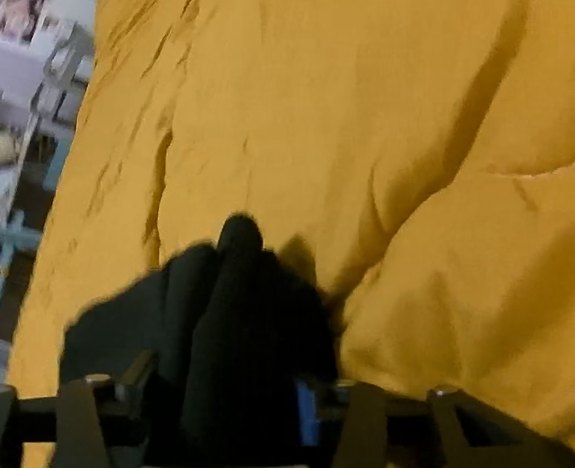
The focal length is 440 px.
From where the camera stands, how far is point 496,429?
0.07m

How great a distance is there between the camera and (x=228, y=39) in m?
0.36

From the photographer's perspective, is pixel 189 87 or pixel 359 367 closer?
pixel 359 367

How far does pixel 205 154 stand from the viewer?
0.30 meters

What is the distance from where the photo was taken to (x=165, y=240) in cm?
32.4

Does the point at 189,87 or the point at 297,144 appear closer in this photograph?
the point at 297,144

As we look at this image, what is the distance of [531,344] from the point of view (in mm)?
84

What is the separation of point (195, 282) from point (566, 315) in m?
0.10

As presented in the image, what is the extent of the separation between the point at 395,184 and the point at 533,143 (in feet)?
0.15

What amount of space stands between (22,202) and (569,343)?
100.27 inches

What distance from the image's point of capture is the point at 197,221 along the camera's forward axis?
271mm

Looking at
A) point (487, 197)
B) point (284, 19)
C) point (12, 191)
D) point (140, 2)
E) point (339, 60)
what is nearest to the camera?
point (487, 197)

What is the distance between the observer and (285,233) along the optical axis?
0.601ft

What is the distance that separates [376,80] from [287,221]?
0.218ft

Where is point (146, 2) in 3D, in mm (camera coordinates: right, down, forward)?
(-382, -672, 1133)

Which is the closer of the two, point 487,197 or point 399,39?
point 487,197

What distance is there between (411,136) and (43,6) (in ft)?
7.19

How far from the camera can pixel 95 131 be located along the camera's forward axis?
1011 millimetres

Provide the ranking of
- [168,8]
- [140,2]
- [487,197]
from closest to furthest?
[487,197] → [168,8] → [140,2]

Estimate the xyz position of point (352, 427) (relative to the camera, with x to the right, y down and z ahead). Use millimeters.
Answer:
(12, 34, 76)

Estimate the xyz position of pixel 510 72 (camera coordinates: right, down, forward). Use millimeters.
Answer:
(59, -42, 103)

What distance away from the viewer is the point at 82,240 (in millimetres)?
653

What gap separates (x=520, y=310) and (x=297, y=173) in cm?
11.7
